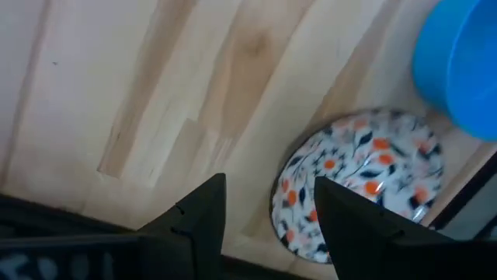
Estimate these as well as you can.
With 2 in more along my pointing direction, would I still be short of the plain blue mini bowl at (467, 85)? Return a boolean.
true

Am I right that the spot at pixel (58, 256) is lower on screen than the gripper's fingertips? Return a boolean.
true

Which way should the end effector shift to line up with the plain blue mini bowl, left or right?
right

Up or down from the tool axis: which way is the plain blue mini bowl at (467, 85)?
up

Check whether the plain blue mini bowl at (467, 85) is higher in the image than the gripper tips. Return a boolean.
true

